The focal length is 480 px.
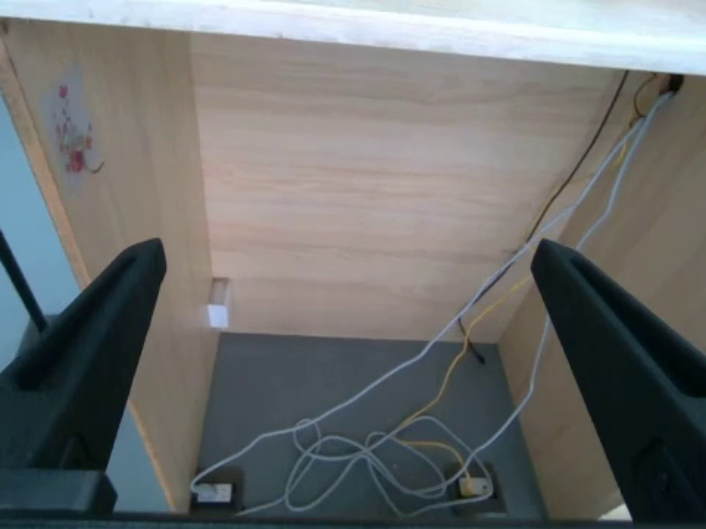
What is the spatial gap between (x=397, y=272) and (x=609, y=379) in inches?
39.42

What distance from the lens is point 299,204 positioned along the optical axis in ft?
3.146

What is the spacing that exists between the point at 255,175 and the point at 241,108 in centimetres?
13.3

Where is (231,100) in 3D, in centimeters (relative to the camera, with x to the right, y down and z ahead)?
(-19.8, -26.6, 80.1)

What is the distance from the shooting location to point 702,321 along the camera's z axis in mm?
731

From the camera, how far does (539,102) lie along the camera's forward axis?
33.44 inches

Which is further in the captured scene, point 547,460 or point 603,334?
point 547,460

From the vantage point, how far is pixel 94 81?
40.3 centimetres

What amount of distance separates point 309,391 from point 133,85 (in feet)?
2.671

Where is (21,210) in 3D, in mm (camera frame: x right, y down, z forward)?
(-1073, -174, 1539)

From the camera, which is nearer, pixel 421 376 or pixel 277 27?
pixel 277 27

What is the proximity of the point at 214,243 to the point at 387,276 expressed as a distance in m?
0.385

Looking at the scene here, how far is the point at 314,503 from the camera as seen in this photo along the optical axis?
993 mm

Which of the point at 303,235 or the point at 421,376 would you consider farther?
the point at 421,376

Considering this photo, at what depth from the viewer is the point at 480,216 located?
1.010m

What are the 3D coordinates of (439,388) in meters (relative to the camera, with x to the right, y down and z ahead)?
(0.203, 0.298, 1.194)

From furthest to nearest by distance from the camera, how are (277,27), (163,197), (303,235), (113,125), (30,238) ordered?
(30,238) → (303,235) → (163,197) → (113,125) → (277,27)

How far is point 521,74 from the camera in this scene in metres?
0.815

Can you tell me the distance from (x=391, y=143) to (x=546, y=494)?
79.3 cm

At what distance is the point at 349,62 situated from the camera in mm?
776

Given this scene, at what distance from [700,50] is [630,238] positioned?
0.666m

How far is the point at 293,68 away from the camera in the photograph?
0.774m

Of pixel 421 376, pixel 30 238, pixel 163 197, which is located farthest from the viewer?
pixel 30 238
